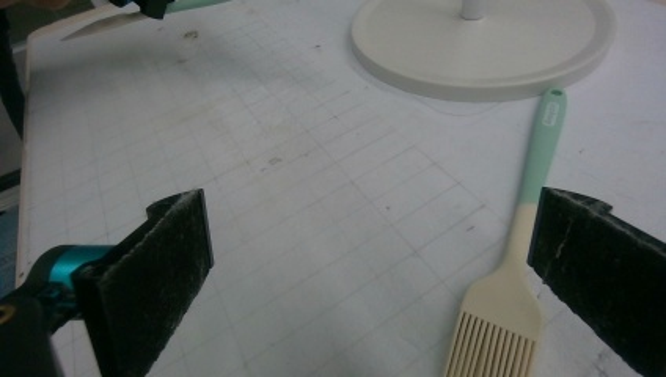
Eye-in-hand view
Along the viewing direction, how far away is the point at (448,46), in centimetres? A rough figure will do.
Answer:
27 centimetres
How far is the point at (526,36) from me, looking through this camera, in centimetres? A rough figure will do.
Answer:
26 centimetres
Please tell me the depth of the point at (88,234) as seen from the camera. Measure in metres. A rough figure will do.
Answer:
0.21 metres
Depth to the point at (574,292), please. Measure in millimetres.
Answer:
78 millimetres
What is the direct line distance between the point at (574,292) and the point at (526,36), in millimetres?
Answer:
247 millimetres
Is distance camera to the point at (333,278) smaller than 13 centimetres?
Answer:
Nope
